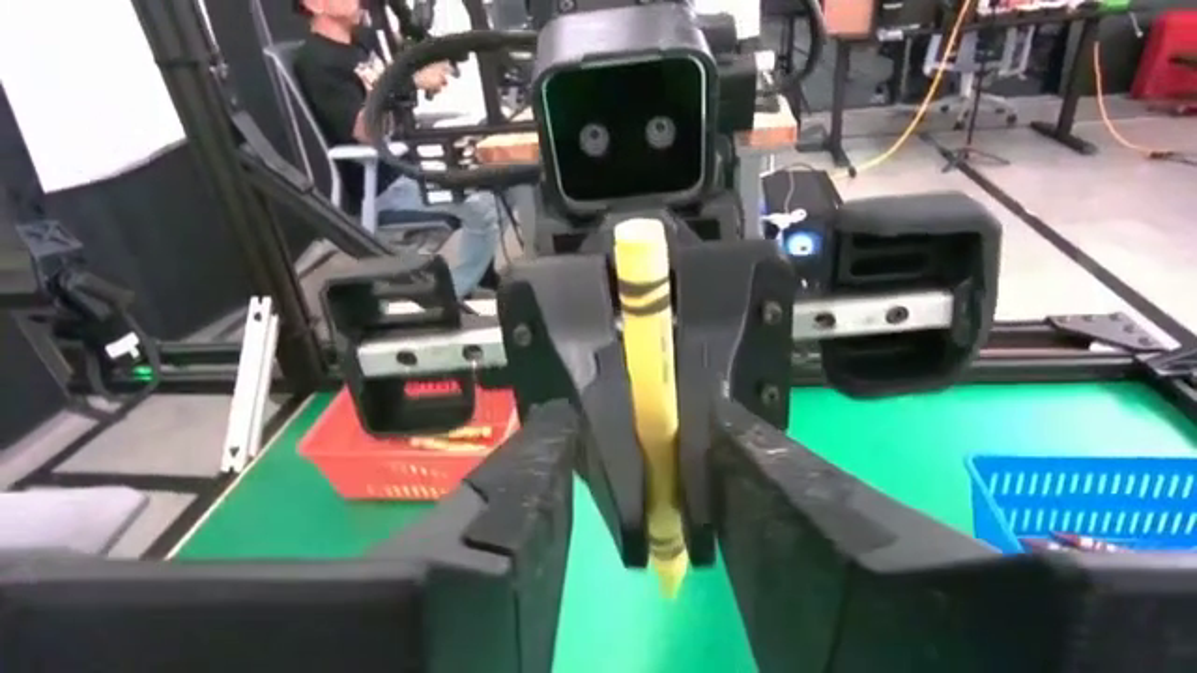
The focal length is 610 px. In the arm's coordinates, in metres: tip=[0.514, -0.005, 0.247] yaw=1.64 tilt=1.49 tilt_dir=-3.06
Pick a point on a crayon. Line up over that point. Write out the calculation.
Crayon: pixel (642, 374)
Spot straight below the gripper: (652, 448)
Offset right in the image: about -0.001 m
Offset up in the image: about 0.004 m
Image right, in the arm's axes = (cos(yaw), sin(yaw)) = (cos(1.64), sin(1.64)) = (-0.069, 0.998)
Image up, in the arm's axes = (-sin(yaw), cos(yaw)) = (-0.998, -0.069)
Move = offset right * image right + offset up * image up = -0.001 * (-0.069, 0.998) + 0.004 * (-0.998, -0.069) = (-0.004, -0.001) m
New position = tip + move = (0.514, -0.005) + (-0.004, -0.001) = (0.510, -0.006) m
Distance to move = sqrt((-0.004)^2 + (-0.001)^2) = 0.004 m
Already lined up (within 0.02 m)? 0.004 < 0.02, so yes
